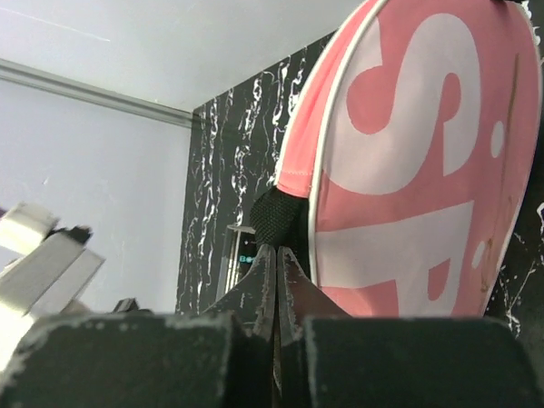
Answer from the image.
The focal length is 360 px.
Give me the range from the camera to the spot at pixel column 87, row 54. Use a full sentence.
The spot at pixel column 87, row 54 appears at a camera distance of 61.6cm.
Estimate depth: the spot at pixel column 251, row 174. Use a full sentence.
The spot at pixel column 251, row 174 sits 62.3cm from the camera.
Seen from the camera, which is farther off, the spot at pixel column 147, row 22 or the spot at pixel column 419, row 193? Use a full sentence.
Of the spot at pixel column 147, row 22 and the spot at pixel column 419, row 193, the one farther from the camera is the spot at pixel column 147, row 22.
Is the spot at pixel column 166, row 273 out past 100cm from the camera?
no
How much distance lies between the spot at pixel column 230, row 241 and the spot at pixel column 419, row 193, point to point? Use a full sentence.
The segment joining the spot at pixel column 230, row 241 and the spot at pixel column 419, row 193 has a length of 37.9cm.
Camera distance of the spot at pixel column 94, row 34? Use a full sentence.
In camera coordinates, the spot at pixel column 94, row 34 has a depth of 55.0cm.
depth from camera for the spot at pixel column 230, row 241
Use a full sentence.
From the lens, the spot at pixel column 230, row 241 is about 53.1cm away.
